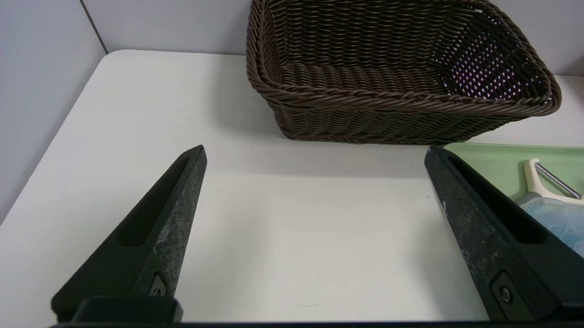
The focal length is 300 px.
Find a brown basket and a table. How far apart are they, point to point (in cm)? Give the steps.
Brown basket: at (392, 95), depth ≈ 25.4 cm
Table: at (283, 237), depth ≈ 27.7 cm
Gap in the image plane ≈ 15.9 cm
Depth gap = 27.7 - 25.4 = 2.3 cm
Distance = √(gap in the image plane² + depth gap²) = √(15.9² + 2.3²) = 16.1 cm
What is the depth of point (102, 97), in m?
0.366
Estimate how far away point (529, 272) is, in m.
0.066
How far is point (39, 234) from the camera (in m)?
0.262
